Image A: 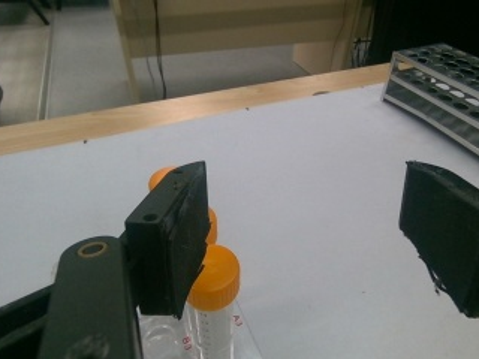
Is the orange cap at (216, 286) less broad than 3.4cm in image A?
Yes

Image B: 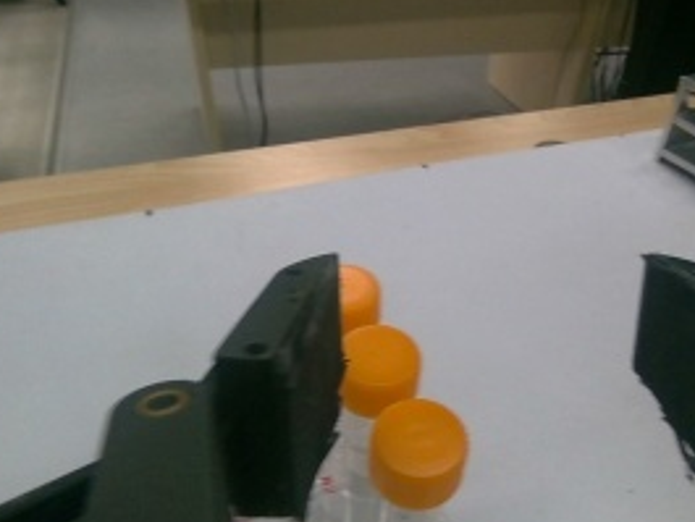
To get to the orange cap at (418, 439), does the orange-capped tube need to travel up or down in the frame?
Down

